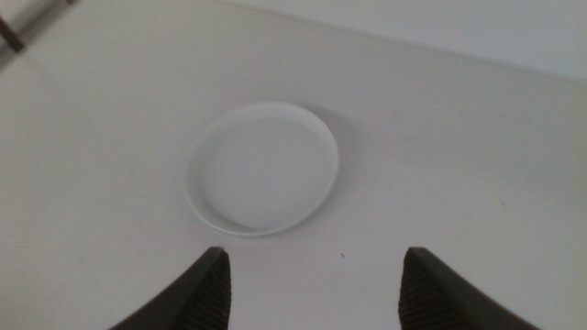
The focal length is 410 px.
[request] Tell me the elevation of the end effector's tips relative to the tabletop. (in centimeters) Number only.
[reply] 32.2
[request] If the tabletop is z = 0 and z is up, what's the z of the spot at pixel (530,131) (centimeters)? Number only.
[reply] 0.0
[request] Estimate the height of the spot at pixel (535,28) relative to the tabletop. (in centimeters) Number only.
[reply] 4.1
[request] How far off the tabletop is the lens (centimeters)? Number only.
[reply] 44.2
